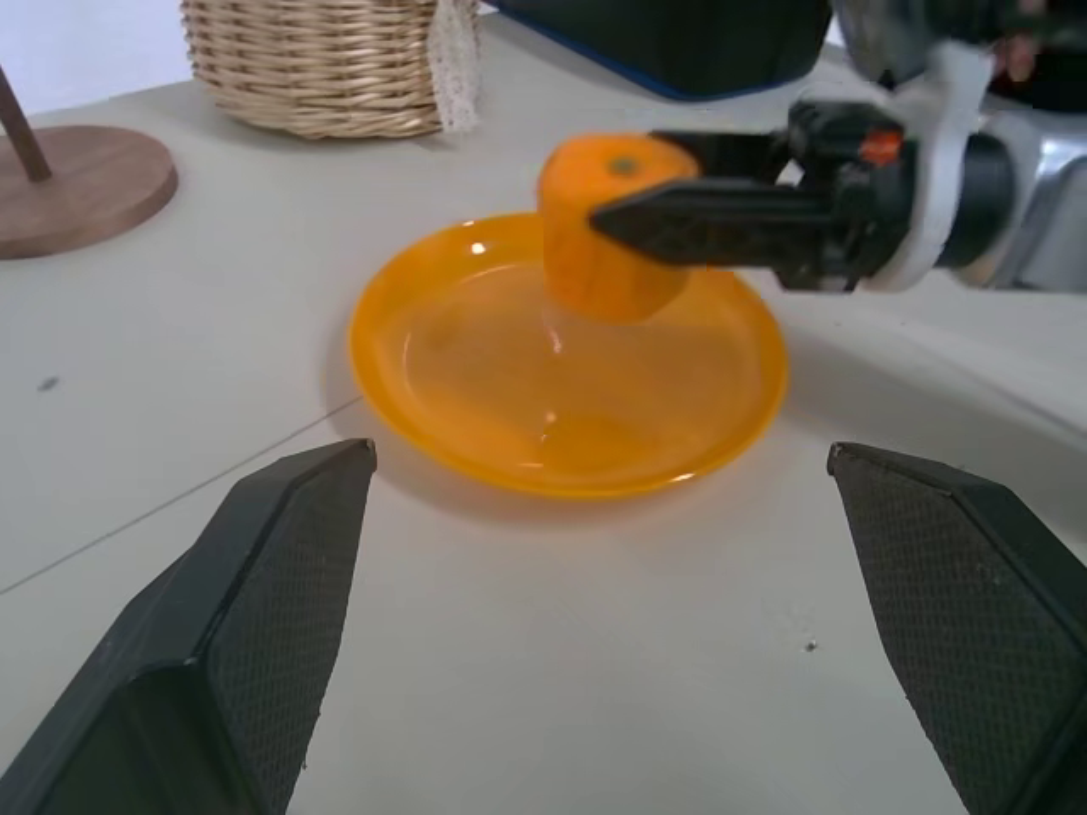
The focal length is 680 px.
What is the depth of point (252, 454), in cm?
25.6
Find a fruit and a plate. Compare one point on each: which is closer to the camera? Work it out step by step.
Fruit: pixel (590, 272), depth ≈ 23.9 cm
Plate: pixel (425, 348), depth ≈ 29.7 cm
Comparison: 23.9 < 29.7
Closer to the camera: fruit
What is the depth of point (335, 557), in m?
0.09
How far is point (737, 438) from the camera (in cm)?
25.8
